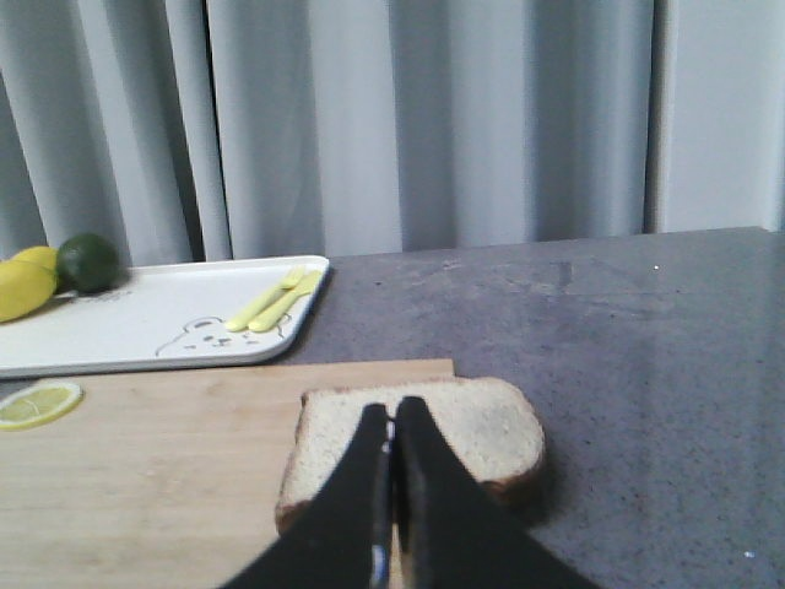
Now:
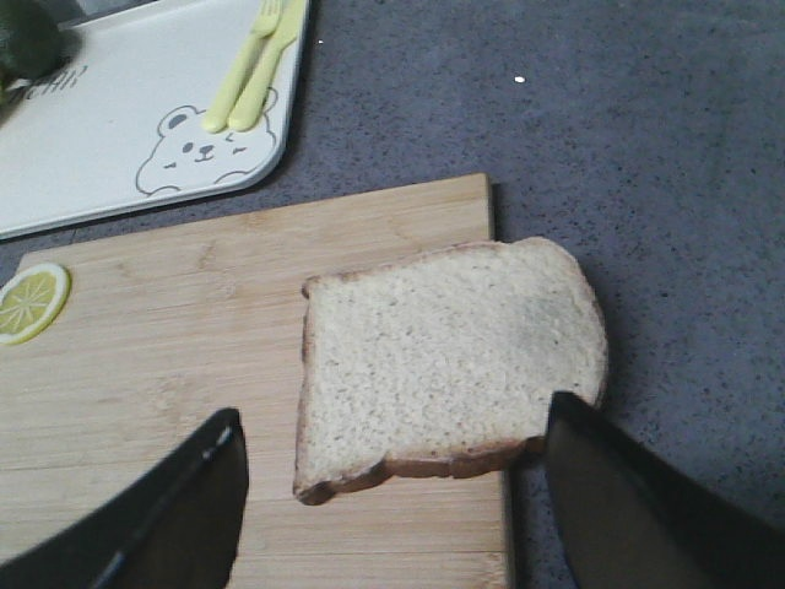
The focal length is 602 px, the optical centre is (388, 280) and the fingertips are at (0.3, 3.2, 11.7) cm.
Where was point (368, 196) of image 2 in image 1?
[358, 364]
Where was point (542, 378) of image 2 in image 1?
[494, 450]
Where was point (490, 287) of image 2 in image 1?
[455, 401]
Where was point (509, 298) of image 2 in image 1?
[470, 407]
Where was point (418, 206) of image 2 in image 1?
[398, 370]
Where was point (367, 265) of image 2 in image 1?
[358, 385]
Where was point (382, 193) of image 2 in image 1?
[369, 363]
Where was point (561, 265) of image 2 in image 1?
[509, 393]
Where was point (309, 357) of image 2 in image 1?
[303, 431]
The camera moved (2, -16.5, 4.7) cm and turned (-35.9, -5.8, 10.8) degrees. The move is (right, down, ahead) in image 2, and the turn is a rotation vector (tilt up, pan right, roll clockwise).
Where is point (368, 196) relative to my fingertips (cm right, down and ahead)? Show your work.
In image 1: (358, 364)
Lens distortion: small
With the camera's turn undone = (358, 364) rotated by (35.9, 5.8, -10.8) degrees = (399, -39)
Parallax in y = -39 - 196 = -235 px
Pixels from centre = -39 - 280 = -319 px
Depth = (focal length * move down - pixels from centre * move ahead) / parallax = (602 * (-16.5) - (-319) * 4.7) / (-235) = (-9933 - (-1499.3)) / (-235) = -8433.7 / (-235) = 35.9 cm
Right of the camera = (x - centre x) * depth / focal length = (368 - 388) * 35.9 / 602 = -1.2 cm
Down from the camera = (y - centre y) * depth / focal length = (196 - 280) * 35.9 / 602 = -5.0 cm
Offset = (right, down, depth) - fingertips = (-1.2, -5.0, 35.9) - (0.3, 3.2, 11.7) = (-1.5, -8.2, 24.2) cm
Would the fingertips close on that exact spot? no
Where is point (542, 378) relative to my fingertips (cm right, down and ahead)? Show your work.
In image 1: (494, 450)
Lens distortion: small
With the camera's turn undone = (494, 450) rotated by (35.9, 5.8, -10.8) degrees = (559, 29)
Parallax in y = 29 - 378 = -349 px
Pixels from centre = 29 - 280 = -251 px
Depth = (focal length * move down - pixels from centre * move ahead) / parallax = (602 * (-16.5) - (-251) * 4.7) / (-349) = (-9933 - (-1179.7)) / (-349) = -8753.3 / (-349) = 25.1 cm
Right of the camera = (x - centre x) * depth / focal length = (542 - 388) * 25.1 / 602 = 6.4 cm
Down from the camera = (y - centre y) * depth / focal length = (378 - 280) * 25.1 / 602 = 4.1 cm
Offset = (right, down, depth) - fingertips = (6.4, 4.1, 25.1) - (0.3, 3.2, 11.7) = (6.1, 0.9, 13.4) cm
Would the fingertips close on that exact spot? no
